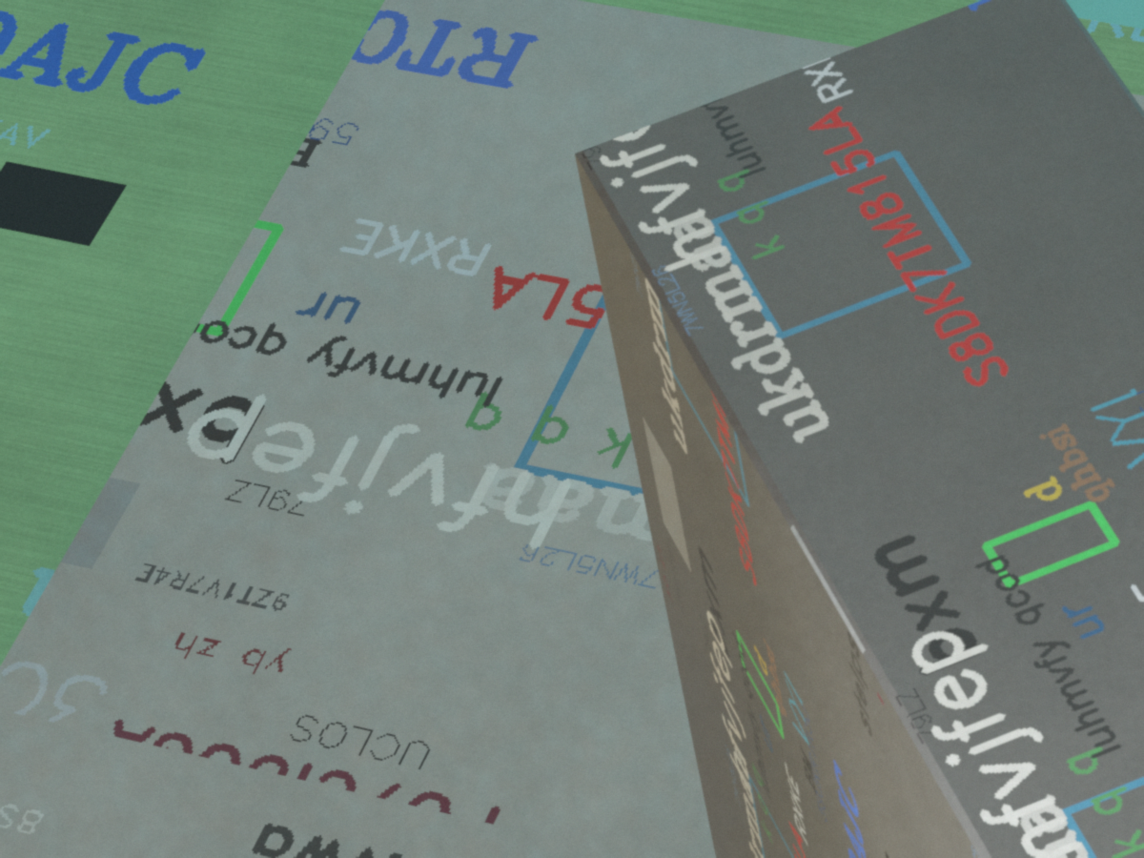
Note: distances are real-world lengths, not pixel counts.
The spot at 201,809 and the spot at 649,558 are 3.1 inches apart.
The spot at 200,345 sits 31.7 inches from the camera.
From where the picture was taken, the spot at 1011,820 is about 18.9 inches away.
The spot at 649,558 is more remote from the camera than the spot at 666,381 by 8.3 inches.
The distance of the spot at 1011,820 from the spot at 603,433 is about 11.9 inches.
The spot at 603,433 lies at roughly 30.7 inches from the camera.
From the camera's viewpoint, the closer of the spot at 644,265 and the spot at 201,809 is the spot at 644,265.
